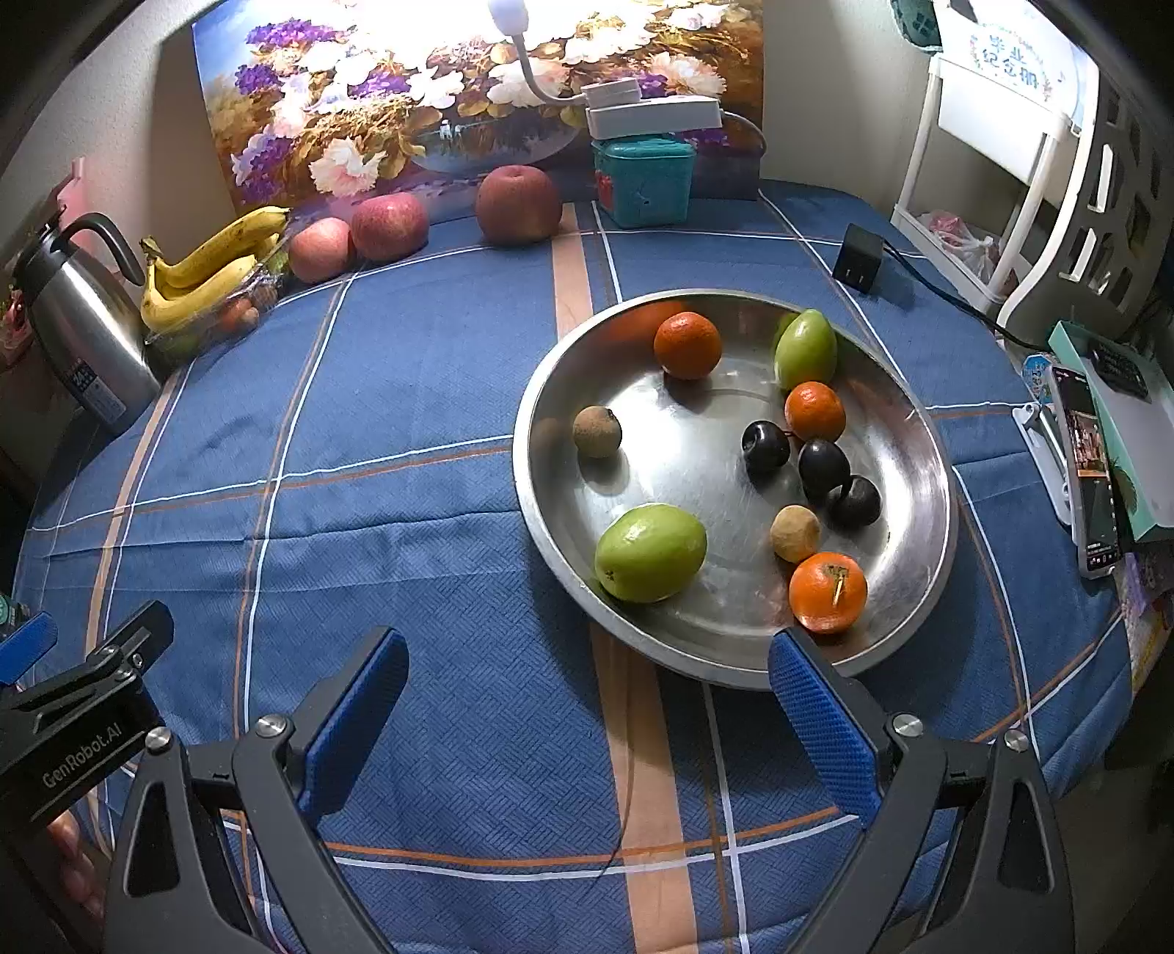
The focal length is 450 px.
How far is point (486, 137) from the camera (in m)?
0.325
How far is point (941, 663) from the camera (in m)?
0.168
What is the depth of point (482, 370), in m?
0.271
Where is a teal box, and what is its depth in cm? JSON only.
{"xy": [642, 173], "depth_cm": 30.5}
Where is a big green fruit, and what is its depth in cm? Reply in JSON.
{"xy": [646, 558], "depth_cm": 16.7}
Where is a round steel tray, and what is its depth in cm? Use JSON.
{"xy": [679, 455], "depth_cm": 23.6}
